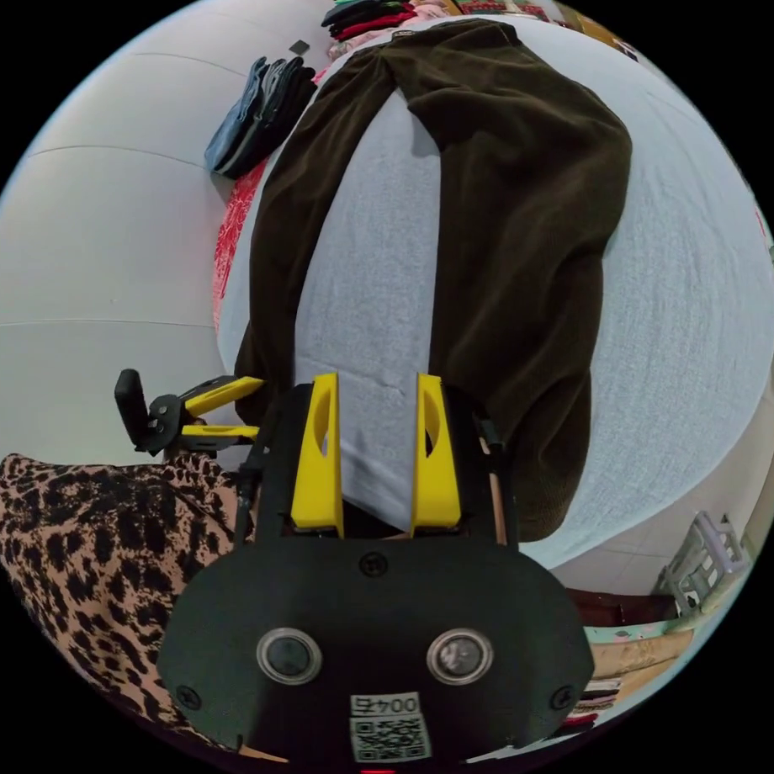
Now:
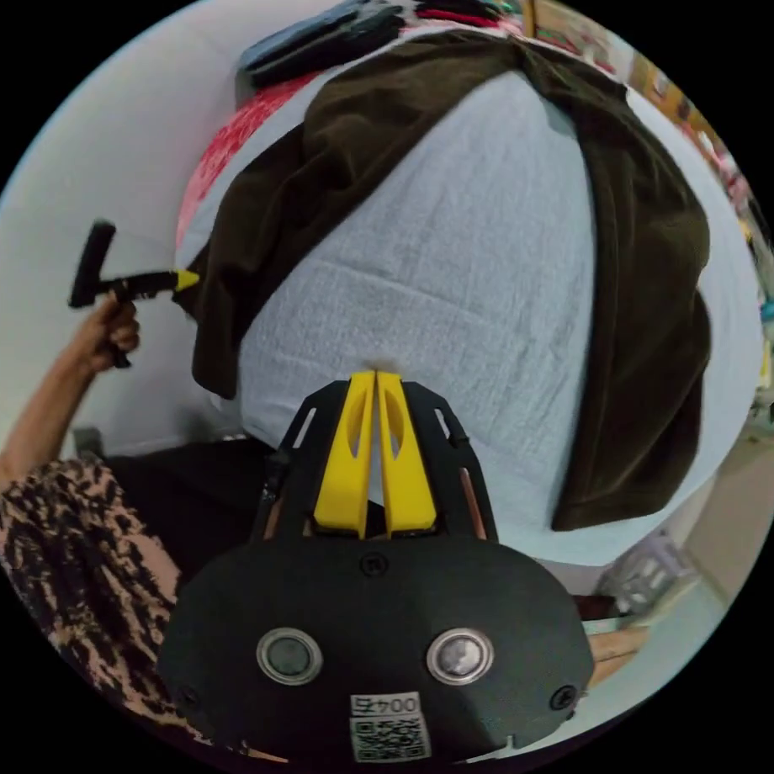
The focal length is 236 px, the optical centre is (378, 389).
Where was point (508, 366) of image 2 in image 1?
[385, 439]
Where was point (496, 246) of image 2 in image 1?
[370, 325]
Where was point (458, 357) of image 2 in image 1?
[350, 432]
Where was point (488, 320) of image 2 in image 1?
[366, 399]
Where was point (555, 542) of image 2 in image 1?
hidden
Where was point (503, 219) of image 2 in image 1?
[376, 290]
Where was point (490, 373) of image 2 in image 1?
[372, 445]
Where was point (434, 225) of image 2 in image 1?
[328, 317]
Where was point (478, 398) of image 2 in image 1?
[367, 464]
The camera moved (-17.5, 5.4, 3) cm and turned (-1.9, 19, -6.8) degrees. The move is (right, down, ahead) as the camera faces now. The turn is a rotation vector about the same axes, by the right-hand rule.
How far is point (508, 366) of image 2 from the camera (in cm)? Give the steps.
Same point in image 1: (385, 439)
Lens distortion: too large to triangulate
Depth by eye ~ 17.5 cm
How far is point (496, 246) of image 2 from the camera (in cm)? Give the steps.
Same point in image 1: (370, 325)
Lens distortion: too large to triangulate
Depth by eye ~ 17.2 cm
